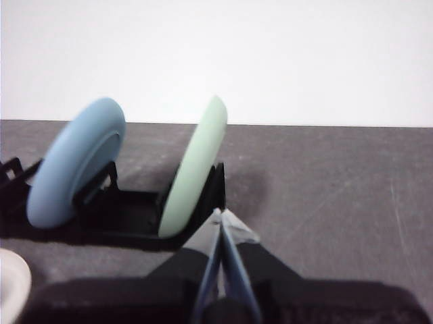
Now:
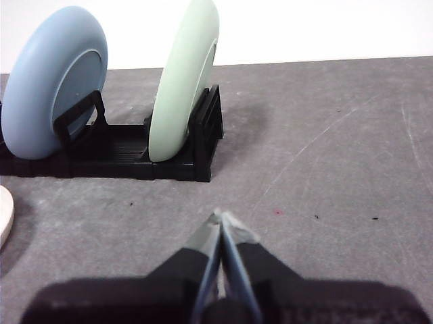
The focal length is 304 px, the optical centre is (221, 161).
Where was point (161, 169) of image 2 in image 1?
[167, 243]
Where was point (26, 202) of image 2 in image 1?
[40, 271]
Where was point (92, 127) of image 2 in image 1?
[104, 193]
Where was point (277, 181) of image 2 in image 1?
hidden
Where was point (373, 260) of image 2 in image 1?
out of view
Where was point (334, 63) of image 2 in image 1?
[330, 130]
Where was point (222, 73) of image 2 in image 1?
[226, 134]
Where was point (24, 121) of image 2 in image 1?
[48, 201]
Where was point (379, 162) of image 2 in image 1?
[369, 245]
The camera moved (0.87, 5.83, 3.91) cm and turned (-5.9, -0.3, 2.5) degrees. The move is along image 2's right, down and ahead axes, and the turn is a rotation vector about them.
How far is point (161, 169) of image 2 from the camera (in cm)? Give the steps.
In image 1: (167, 243)
Lens distortion: small
Without the rotation = (167, 243) rotated by (5.9, 0.3, -2.5) degrees = (173, 212)
Shift in y = 212 - 169 = 43 px
Pixels from centre = 212 - 161 = 51 px
Depth = (focal length * move down - pixels from centre * move ahead) / shift = (304 * 5.83 - 51 * 3.91) / 43 = (1772.32 - 199.41) / 43 = 1572.91 / 43 = 36.6 cm
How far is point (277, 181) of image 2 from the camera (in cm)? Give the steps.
In image 1: hidden, so can't triangulate
Estimated depth ~ 35.2 cm
